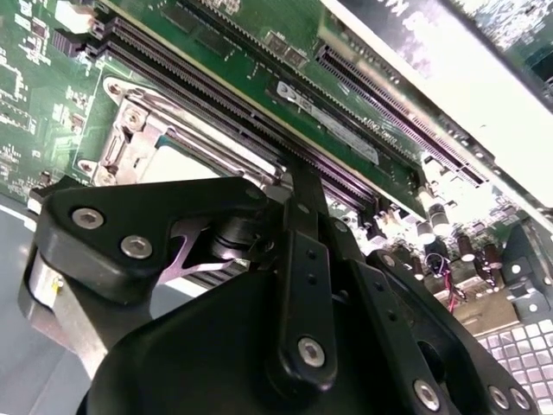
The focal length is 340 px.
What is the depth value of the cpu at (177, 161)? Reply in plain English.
I'd estimate 6.3 in.
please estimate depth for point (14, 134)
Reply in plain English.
I'd say 6.8 in.
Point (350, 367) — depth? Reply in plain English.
2.9 in.
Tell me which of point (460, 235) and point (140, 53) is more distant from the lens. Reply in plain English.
Point (460, 235) is further away.
